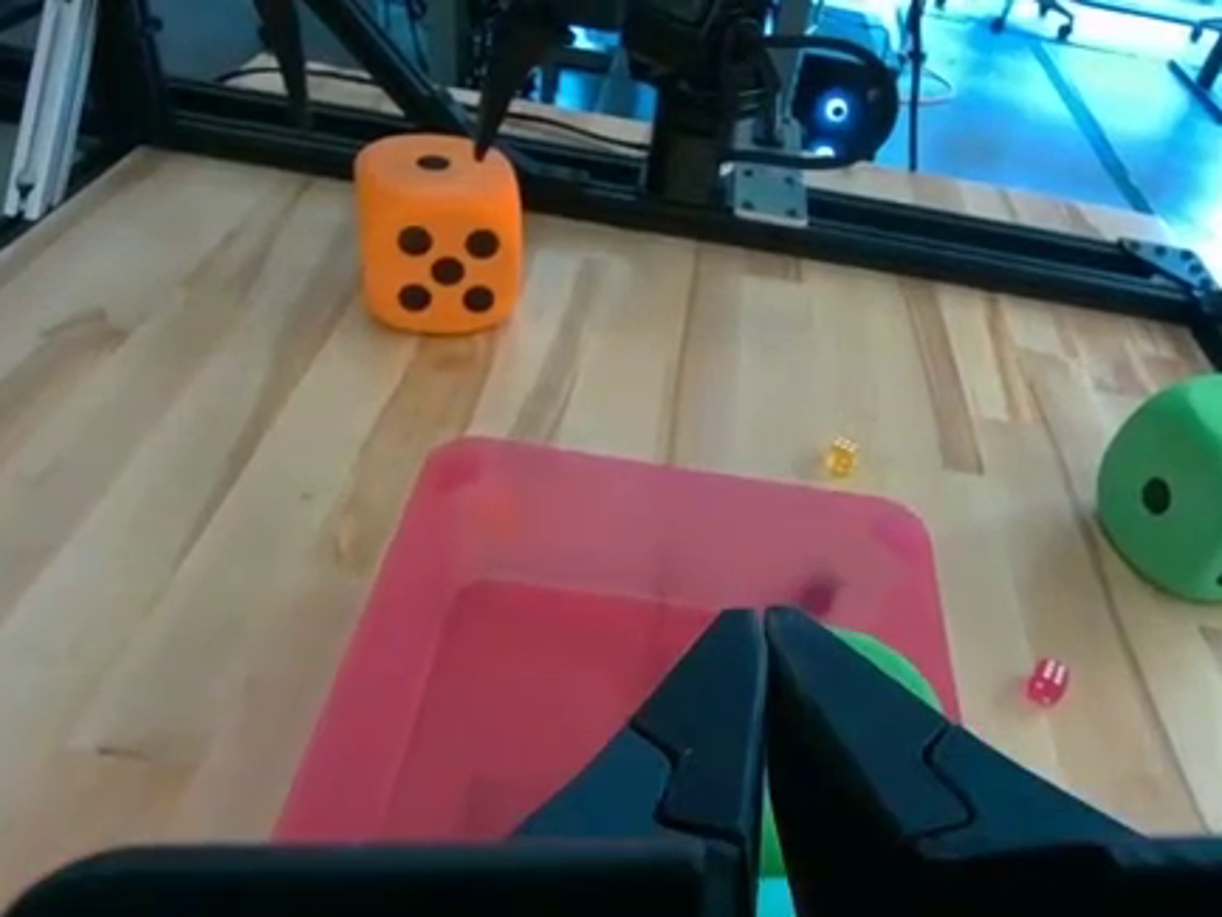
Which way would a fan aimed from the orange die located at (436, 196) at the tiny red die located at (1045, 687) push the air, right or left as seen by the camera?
Right

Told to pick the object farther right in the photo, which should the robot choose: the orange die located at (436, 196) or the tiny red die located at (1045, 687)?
The tiny red die

